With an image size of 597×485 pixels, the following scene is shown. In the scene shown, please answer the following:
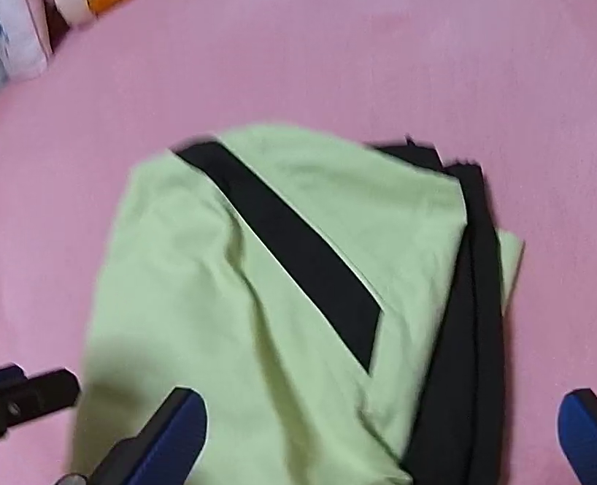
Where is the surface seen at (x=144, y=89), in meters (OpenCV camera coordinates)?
(-0.235, -0.225, 0.614)

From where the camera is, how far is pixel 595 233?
0.752ft

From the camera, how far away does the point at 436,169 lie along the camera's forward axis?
28.0cm

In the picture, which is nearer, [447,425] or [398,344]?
[447,425]

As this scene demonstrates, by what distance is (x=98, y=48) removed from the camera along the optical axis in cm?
88.3

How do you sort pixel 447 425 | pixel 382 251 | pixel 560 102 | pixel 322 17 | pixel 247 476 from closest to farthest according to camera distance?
pixel 447 425
pixel 247 476
pixel 382 251
pixel 560 102
pixel 322 17

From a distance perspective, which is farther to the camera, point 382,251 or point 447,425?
point 382,251

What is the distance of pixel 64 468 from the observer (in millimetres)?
302

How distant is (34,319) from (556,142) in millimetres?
523

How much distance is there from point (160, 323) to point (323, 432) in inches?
5.38

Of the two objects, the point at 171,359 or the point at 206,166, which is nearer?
the point at 171,359

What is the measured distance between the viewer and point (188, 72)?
22.80 inches

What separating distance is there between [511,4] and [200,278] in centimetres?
41.1

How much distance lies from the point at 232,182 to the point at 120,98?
457 millimetres

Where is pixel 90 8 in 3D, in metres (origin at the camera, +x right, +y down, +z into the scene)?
(-0.613, -0.646, 1.037)

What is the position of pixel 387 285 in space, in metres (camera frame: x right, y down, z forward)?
(0.049, 0.024, 0.243)

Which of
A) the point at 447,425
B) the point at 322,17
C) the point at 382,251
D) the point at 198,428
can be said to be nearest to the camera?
the point at 198,428

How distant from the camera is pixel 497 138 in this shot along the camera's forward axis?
30.3 cm

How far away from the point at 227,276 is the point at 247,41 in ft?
1.325

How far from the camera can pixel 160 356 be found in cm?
28.0

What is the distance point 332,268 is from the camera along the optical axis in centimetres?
26.1

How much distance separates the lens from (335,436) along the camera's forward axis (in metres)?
0.211

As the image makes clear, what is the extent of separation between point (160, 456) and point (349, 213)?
207 mm
